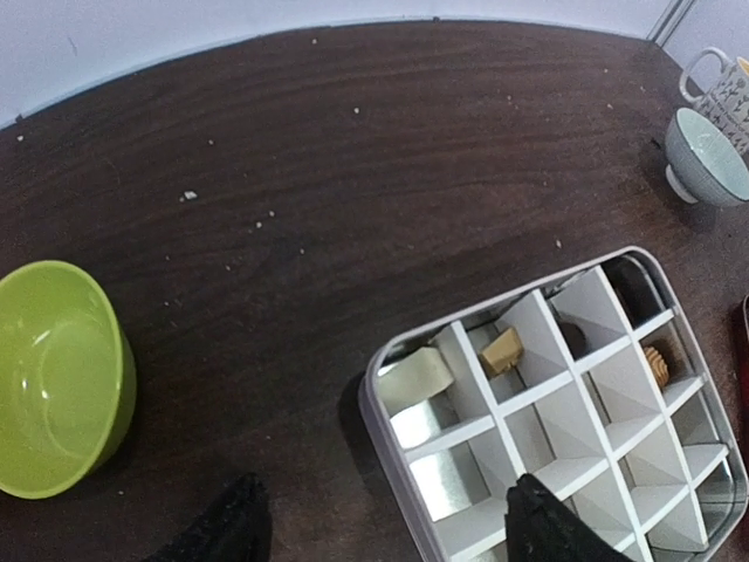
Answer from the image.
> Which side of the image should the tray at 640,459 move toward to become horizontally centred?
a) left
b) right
a
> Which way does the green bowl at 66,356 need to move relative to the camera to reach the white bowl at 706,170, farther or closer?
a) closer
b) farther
b
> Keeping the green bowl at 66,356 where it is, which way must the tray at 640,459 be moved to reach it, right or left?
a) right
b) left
b
